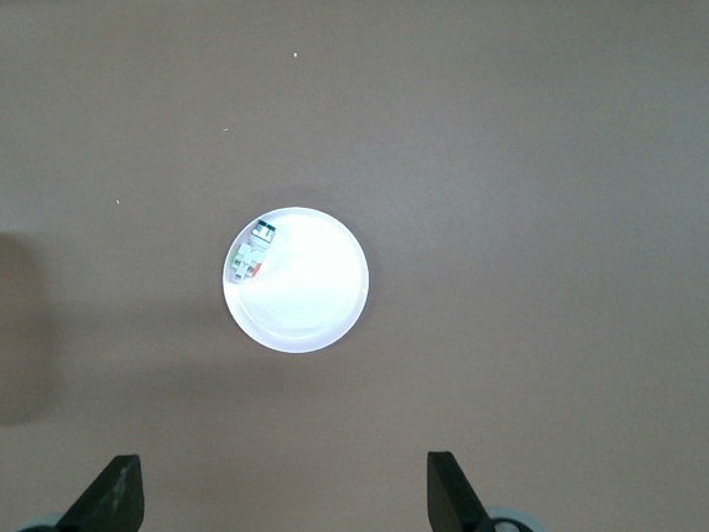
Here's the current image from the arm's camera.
the pink plate depth (from camera)	25 in
the pink plate breadth	7 in
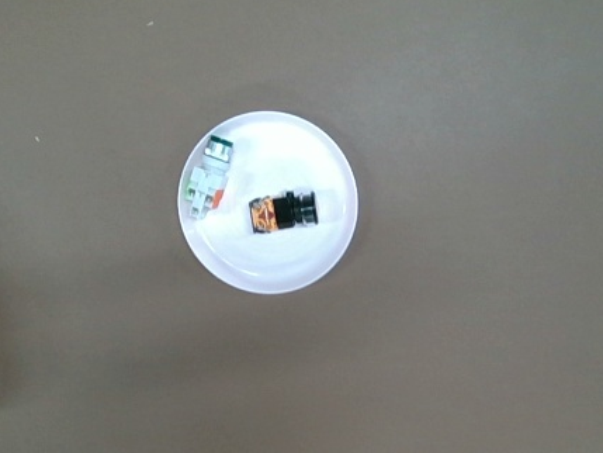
the switch depth (from camera)	21 in
the plate breadth	7 in
